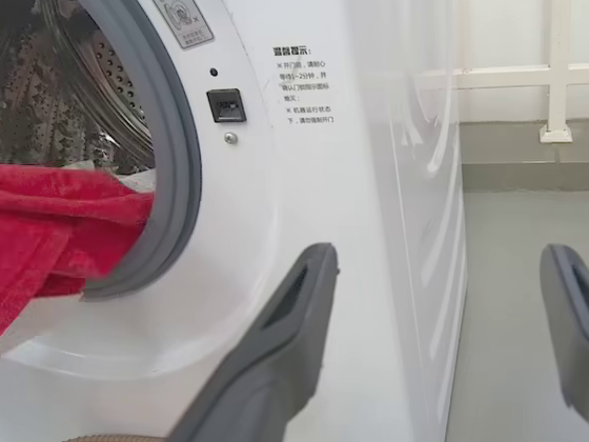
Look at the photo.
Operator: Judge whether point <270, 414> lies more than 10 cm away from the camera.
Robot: No
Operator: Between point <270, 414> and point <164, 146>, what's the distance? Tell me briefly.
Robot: Around 31.5 cm, point to point.
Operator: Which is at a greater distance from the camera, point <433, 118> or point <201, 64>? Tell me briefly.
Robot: I'd go with point <433, 118>.
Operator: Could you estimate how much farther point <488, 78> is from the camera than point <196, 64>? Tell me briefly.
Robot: Point <488, 78> is 62.2 cm farther back.
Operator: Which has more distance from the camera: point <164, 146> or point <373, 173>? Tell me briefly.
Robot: That's point <164, 146>.
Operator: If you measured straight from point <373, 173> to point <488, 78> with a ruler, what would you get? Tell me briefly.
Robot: I get 76.8 cm.
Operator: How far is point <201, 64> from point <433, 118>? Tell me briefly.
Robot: 23.0 cm or so.
